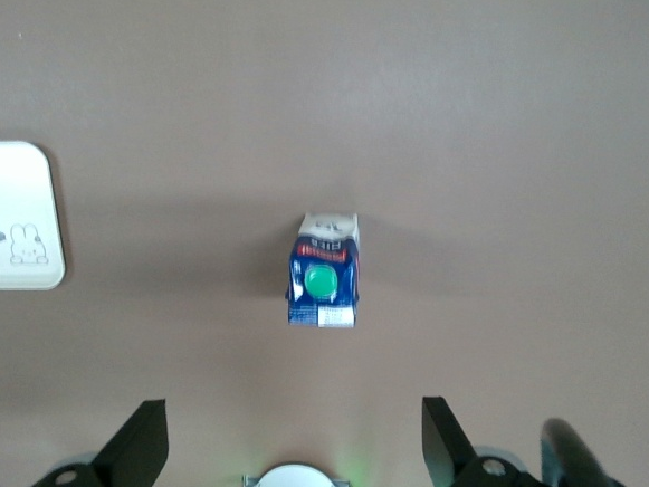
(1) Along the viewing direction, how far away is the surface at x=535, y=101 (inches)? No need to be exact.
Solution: 23 inches
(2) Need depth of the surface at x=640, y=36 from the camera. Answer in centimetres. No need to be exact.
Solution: 56 centimetres
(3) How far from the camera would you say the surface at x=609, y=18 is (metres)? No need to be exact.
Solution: 0.55 metres
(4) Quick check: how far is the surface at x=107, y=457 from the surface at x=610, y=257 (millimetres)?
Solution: 705 millimetres
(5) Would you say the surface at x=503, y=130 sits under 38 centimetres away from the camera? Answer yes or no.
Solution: no
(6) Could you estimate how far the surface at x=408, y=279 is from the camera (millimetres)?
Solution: 649 millimetres
